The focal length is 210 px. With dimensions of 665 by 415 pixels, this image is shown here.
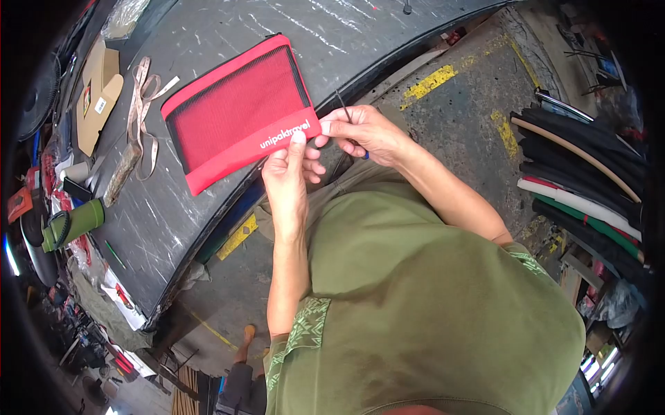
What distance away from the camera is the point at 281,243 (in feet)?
0.998

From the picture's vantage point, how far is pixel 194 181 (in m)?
0.308

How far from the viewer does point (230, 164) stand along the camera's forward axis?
11.34 inches

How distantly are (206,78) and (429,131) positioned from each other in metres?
1.148

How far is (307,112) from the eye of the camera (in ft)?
0.861

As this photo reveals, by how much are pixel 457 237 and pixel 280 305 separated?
298mm

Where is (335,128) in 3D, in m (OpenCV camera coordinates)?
(0.004, -0.118, 0.265)

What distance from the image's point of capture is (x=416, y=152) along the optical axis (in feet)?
0.892

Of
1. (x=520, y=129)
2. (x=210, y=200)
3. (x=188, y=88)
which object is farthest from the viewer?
(x=520, y=129)

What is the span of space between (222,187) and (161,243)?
0.255m

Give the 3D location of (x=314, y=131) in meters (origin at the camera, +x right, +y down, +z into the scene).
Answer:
(-0.025, -0.116, 0.270)

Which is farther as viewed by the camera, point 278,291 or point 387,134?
point 278,291

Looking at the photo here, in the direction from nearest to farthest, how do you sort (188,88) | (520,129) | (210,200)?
(188,88)
(210,200)
(520,129)

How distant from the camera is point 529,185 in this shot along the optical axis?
1.105 meters

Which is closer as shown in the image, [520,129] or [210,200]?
[210,200]

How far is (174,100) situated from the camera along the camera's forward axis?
235 mm

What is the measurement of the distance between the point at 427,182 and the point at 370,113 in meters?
0.133

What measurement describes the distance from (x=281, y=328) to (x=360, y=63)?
462mm

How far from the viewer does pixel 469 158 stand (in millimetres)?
1094

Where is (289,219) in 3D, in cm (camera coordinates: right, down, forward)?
(-5.9, 0.4, 28.8)

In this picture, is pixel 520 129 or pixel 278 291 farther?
pixel 520 129

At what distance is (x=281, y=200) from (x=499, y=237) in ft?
1.135

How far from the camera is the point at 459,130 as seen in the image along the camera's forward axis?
3.388 ft
